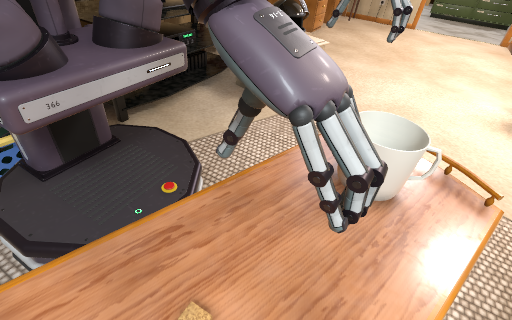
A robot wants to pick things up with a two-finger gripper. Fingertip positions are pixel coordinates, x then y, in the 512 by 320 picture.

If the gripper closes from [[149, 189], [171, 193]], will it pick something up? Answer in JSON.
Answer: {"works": false, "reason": "misses"}

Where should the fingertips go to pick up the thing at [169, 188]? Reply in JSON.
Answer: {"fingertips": [[157, 186], [180, 188]]}

